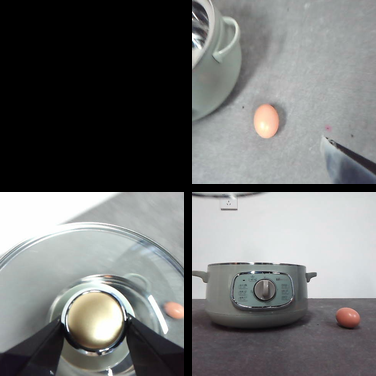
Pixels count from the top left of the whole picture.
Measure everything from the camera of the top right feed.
the egg near (x=267, y=120) broader than 20 mm
Return JSON. -> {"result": true}
